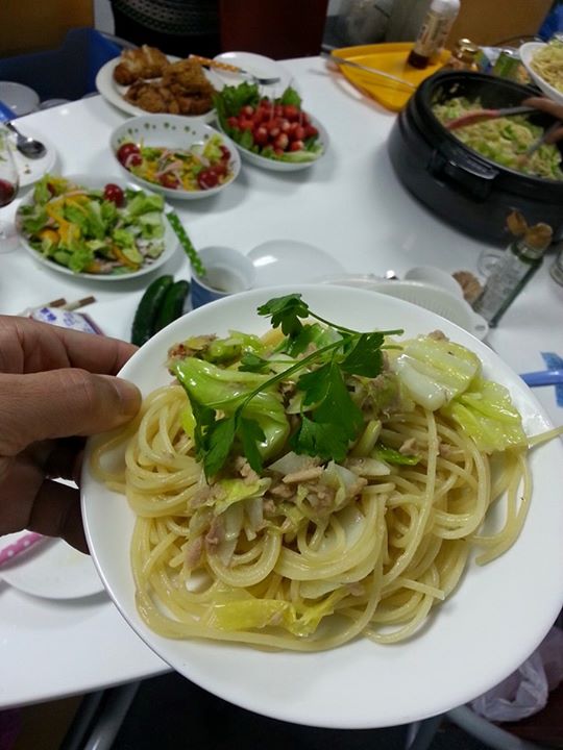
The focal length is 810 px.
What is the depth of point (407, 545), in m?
0.740
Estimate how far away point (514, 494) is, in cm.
75.4
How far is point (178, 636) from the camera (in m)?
0.683
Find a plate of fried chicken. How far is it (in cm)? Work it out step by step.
Location: (157, 83)
Endpoints: (98, 74), (214, 93)
Span in pixels = √((214 − 98)² + (93 − 74)²) = 118 px
Physical span ≈ 19.2 cm
Distance from the camera = focal length × physical span / span in pixels = 810 × 19.2 / 118 = 131.8 cm
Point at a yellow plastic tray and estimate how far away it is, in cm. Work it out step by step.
Location: (386, 65)
Endpoints: (337, 64), (438, 70)
Span in pixels = √((438 − 337)² + (70 − 64)²) = 101 px
Physical span ≈ 18.8 cm
Distance from the camera = focal length × physical span / span in pixels = 810 × 18.8 / 101 = 150.8 cm
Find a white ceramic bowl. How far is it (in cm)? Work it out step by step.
Location: (91, 276)
Endpoints: (16, 222), (176, 249)
Span in pixels = √((176 − 16)² + (249 − 222)²) = 162 px
Physical span ≈ 22.3 cm
Distance from the camera = focal length × physical span / span in pixels = 810 × 22.3 / 162 = 111.5 cm
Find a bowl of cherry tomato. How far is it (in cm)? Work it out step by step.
Location: (175, 155)
Endpoints: (109, 140), (239, 171)
Span in pixels = √((239 − 109)² + (171 − 140)²) = 134 px
Physical span ≈ 20.2 cm
Distance from the camera = focal length × physical span / span in pixels = 810 × 20.2 / 134 = 122.1 cm
